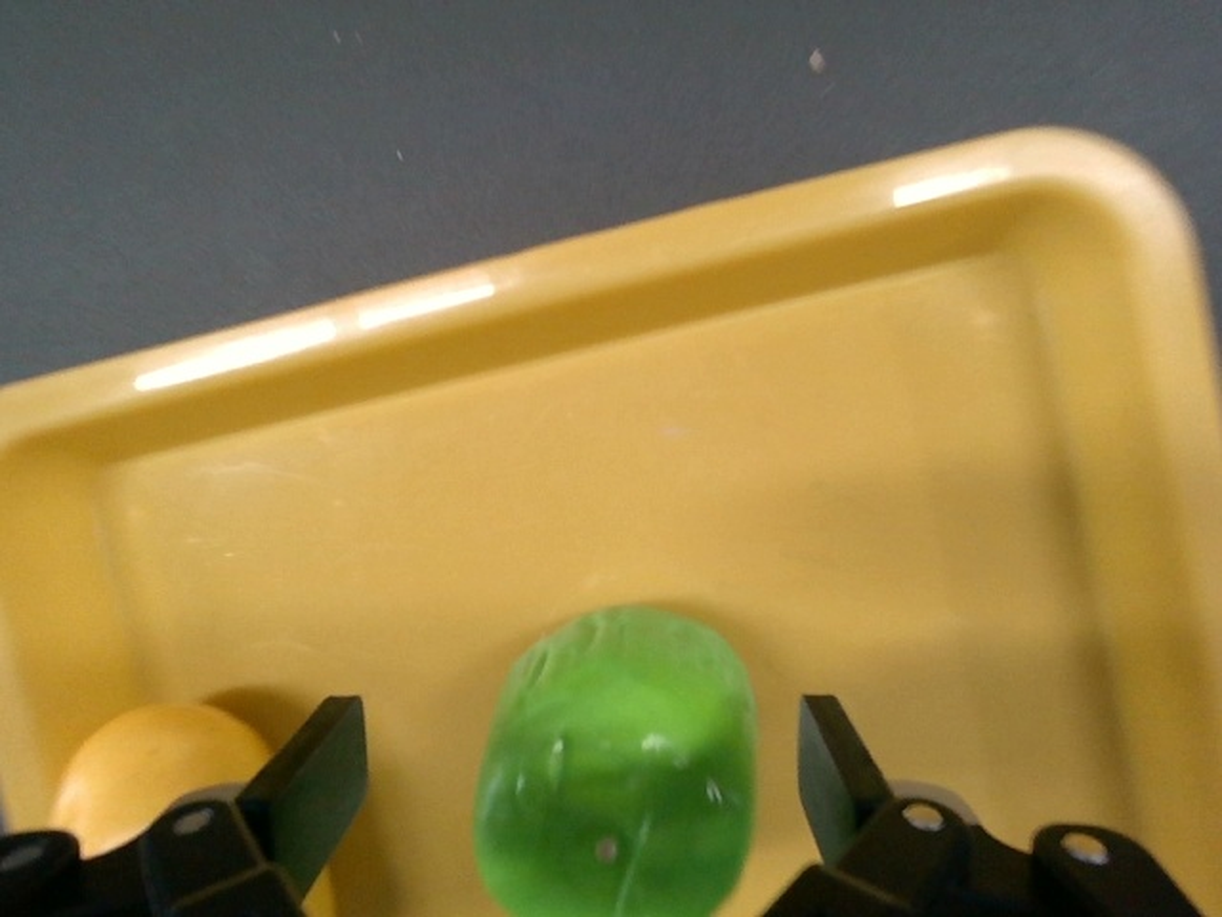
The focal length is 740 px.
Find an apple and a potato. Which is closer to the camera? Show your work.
Apple: pixel (615, 774), depth ≈ 15.2 cm
Potato: pixel (153, 755), depth ≈ 18.6 cm
Depths: 15.2 < 18.6
Closer to the camera: apple
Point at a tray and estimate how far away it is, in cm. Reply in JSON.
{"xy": [575, 285], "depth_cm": 18.6}
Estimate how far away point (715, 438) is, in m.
0.211
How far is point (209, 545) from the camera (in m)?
0.227
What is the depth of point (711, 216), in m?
0.182
